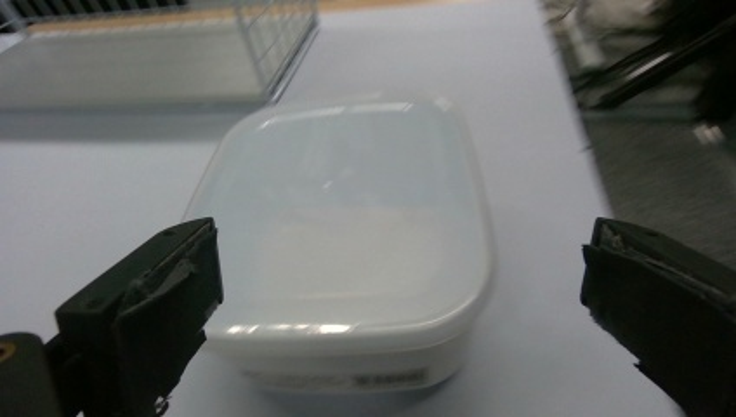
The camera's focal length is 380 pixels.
Input: Which is the more faraway one, the surface at (663, 242) or the surface at (262, 134)?
Output: the surface at (262, 134)
Input: how much deeper in the frame is the surface at (722, 141) than the lidded container at pixel (348, 235)
Output: around 93 cm
Input: Which has the larger depth value, the surface at (476, 152) or the surface at (58, 179)?
Output: the surface at (58, 179)
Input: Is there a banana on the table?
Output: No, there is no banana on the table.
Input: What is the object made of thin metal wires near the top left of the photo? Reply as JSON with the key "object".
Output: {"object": "wire basket or rack"}
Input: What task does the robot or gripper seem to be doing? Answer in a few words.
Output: Handling a plastic container
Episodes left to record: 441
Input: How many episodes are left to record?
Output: There are 441 episodes left to record.
